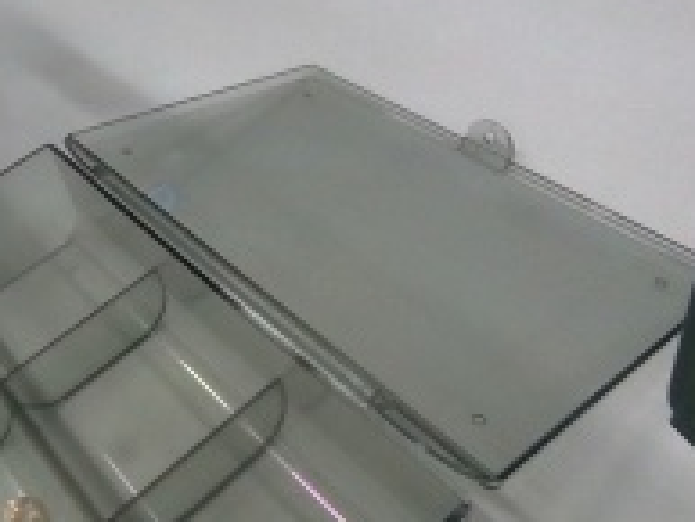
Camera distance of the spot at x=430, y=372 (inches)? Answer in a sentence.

Along the camera's viewing axis, the spot at x=430, y=372 is 9.6 in out.

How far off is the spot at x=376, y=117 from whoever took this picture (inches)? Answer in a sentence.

The camera depth at the spot at x=376, y=117 is 12.7 in.

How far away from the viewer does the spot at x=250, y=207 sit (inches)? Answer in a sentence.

From where the picture was taken, the spot at x=250, y=207 is about 11.5 in away.

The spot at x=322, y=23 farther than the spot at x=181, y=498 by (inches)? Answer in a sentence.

Subtracting the depth of the spot at x=181, y=498 from that of the spot at x=322, y=23 gives 6.3 in.

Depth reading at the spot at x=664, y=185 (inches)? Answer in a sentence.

From where the picture was taken, the spot at x=664, y=185 is about 11.2 in away.

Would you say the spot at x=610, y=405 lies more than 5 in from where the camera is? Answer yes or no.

Yes.

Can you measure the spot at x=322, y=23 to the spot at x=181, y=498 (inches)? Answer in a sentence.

In the real scene, the spot at x=322, y=23 and the spot at x=181, y=498 are separated by 9.5 in, point to point.

